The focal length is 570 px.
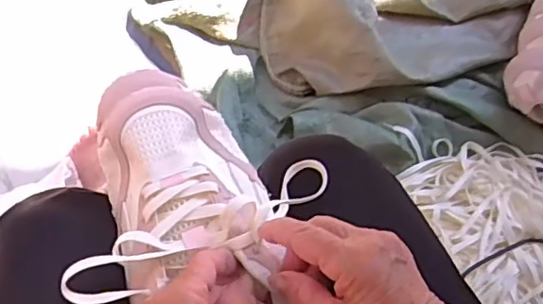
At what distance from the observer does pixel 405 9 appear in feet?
2.886

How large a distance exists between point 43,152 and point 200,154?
0.512 meters

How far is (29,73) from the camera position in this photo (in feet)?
2.903

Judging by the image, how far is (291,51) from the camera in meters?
0.844

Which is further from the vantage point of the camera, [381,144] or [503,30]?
[503,30]

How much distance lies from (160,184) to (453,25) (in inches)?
25.36

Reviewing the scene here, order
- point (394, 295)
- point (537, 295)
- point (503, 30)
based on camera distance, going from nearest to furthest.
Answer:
point (394, 295), point (537, 295), point (503, 30)

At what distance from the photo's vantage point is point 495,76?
34.88 inches

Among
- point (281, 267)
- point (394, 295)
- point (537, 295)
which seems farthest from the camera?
point (537, 295)

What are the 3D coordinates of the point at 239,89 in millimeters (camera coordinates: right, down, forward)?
(-47, -92, 849)

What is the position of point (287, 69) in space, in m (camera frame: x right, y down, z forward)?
(0.023, -0.120, 0.842)

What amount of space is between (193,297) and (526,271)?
0.566 m

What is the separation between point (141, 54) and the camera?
0.889 m

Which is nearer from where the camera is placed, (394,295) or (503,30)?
(394,295)

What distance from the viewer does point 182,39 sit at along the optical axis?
87.3 centimetres

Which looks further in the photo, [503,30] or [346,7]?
[503,30]

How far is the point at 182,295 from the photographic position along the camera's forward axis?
0.996 feet

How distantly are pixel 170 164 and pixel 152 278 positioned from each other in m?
0.077

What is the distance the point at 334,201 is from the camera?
503 millimetres

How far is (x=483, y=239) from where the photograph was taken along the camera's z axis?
2.397 ft

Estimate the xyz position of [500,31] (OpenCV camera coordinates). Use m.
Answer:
(0.345, -0.180, 0.860)

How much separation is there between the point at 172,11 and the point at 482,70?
1.587ft

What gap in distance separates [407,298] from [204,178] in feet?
0.513
